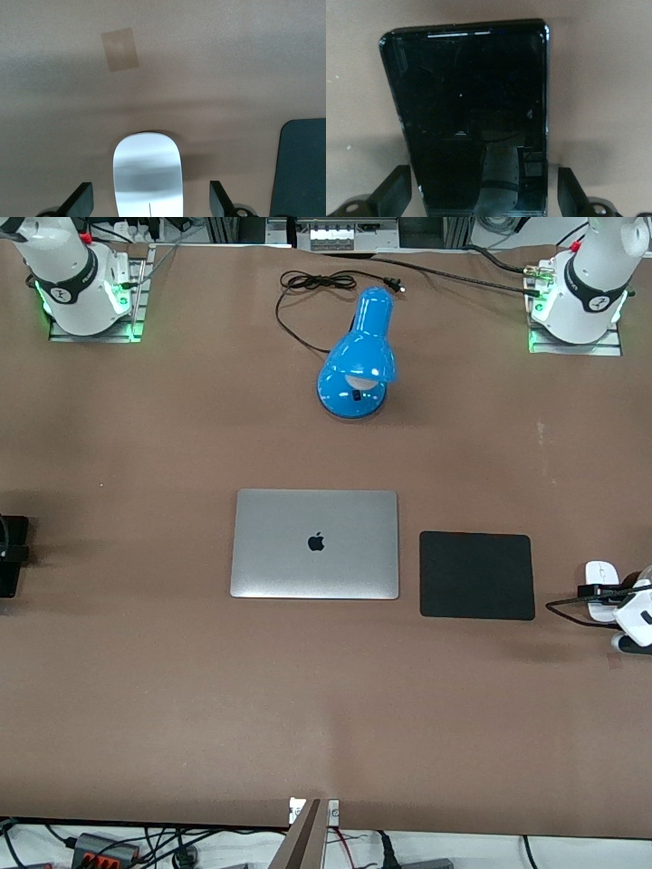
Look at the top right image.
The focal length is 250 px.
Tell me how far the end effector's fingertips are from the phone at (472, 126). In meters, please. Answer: The gap is 0.059 m.
